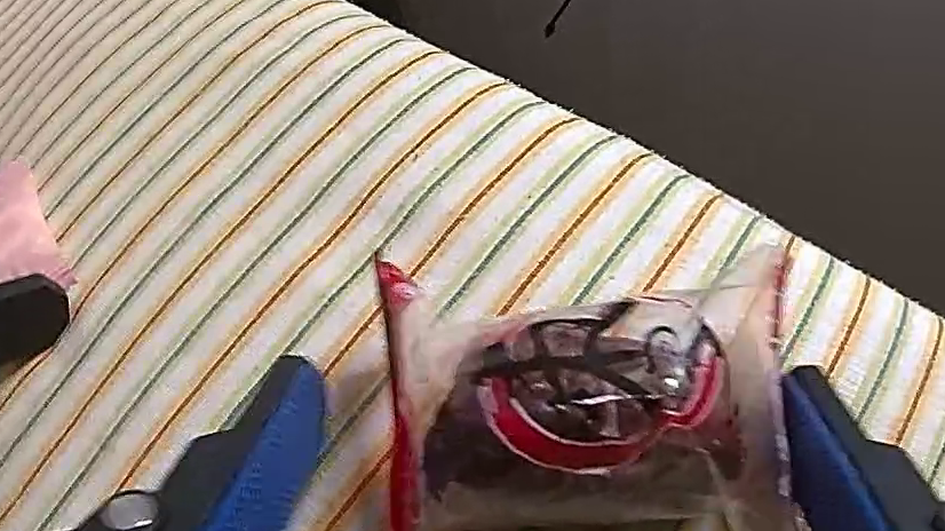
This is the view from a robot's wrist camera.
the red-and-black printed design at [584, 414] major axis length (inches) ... 1.3
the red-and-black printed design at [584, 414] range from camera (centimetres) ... 8.7
